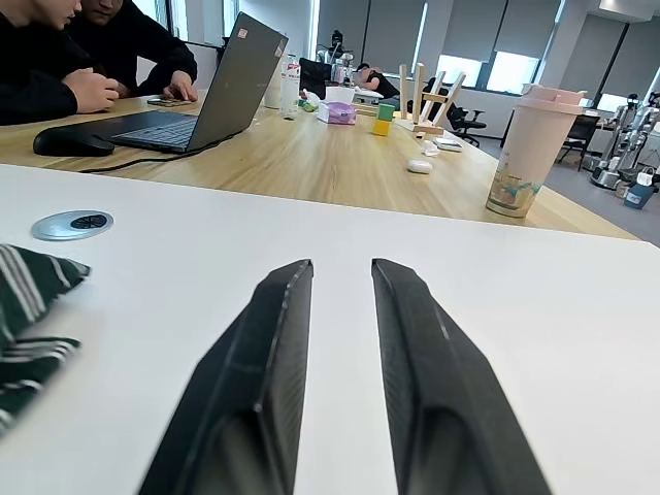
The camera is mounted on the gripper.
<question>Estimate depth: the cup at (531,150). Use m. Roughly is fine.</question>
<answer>0.43 meters.</answer>
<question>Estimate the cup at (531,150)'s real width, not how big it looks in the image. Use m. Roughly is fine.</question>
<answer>0.07 meters.</answer>
